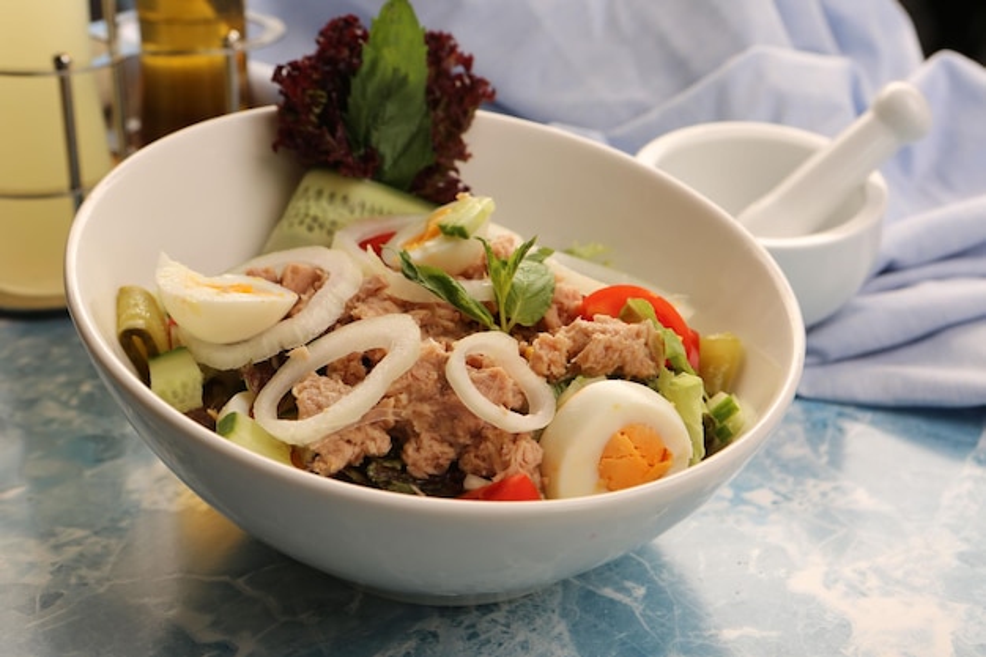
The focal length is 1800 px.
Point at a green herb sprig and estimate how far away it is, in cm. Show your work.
Location: (506, 282)
Edge pixels: (404, 274), (553, 290)
Apparent span = sqrt((553 - 404)^2 + (290 - 274)^2) = 150 px
Real span: about 4.7 cm
Depth = focal length * real span / apparent span = 1800 * 4.7 / 150 = 56.4 cm
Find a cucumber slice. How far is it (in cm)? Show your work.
Location: (336, 208)
Edge pixels: (274, 226), (432, 204)
Apparent span = sqrt((432 - 274)^2 + (226 - 204)^2) = 160 px
Real span: about 5.6 cm
Depth = focal length * real span / apparent span = 1800 * 5.6 / 160 = 63.0 cm
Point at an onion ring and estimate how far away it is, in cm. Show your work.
Location: (292, 325)
Edge pixels: (205, 364), (353, 262)
Apparent span = sqrt((353 - 205)^2 + (364 - 262)^2) = 180 px
Real span: about 5.5 cm
Depth = focal length * real span / apparent span = 1800 * 5.5 / 180 = 55.0 cm
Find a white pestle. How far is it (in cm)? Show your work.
Location: (840, 166)
Edge pixels: (756, 235), (923, 96)
Apparent span = sqrt((923 - 756)^2 + (235 - 96)^2) = 217 px
Real span: about 8.4 cm
Depth = focal length * real span / apparent span = 1800 * 8.4 / 217 = 69.7 cm
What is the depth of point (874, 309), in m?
0.702
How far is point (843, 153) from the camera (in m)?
0.697
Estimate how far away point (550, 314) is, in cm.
57.1
